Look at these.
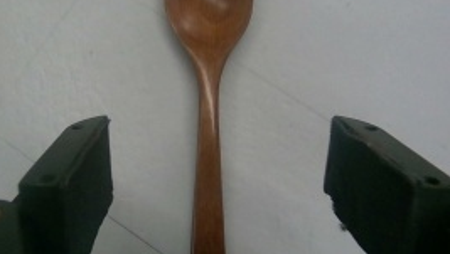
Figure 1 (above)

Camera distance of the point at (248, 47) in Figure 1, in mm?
179
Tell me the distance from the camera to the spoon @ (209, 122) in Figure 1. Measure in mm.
166
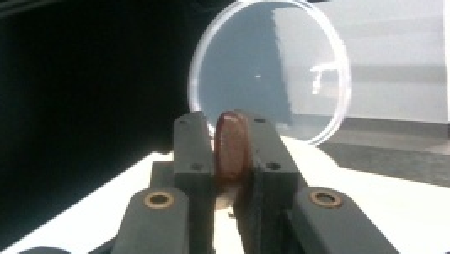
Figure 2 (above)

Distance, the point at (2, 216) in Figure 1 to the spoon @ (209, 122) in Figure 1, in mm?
110
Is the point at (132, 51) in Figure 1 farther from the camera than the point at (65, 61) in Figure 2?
nope
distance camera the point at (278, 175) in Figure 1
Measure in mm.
174
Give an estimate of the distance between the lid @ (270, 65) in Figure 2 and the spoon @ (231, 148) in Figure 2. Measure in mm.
233
